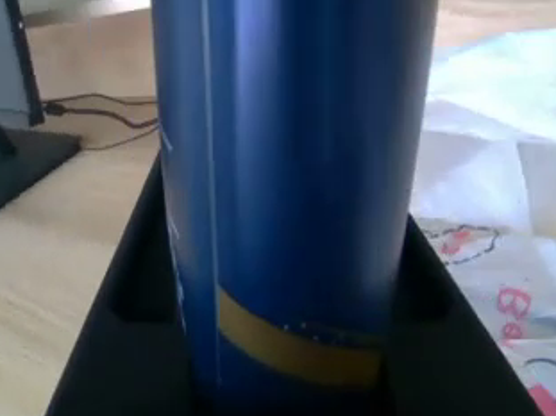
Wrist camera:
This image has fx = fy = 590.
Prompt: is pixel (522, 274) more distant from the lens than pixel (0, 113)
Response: no

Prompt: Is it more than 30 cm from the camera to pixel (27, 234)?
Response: yes

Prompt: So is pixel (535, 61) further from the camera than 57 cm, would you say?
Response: no

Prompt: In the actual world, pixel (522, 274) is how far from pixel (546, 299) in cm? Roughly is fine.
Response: 2 cm

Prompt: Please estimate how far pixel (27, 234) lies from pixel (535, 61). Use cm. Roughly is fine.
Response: 47 cm

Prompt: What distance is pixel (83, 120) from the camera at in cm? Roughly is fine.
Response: 77 cm

